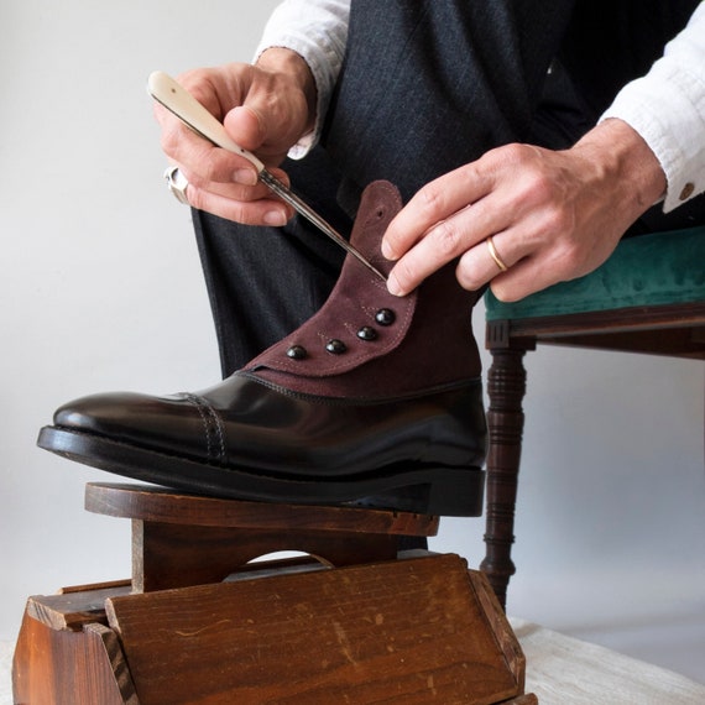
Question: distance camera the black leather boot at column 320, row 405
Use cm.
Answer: 90.6 cm.

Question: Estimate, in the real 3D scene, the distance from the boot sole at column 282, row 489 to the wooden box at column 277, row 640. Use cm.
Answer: 9.8 cm.

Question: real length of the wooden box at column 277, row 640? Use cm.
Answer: 32.7 cm.

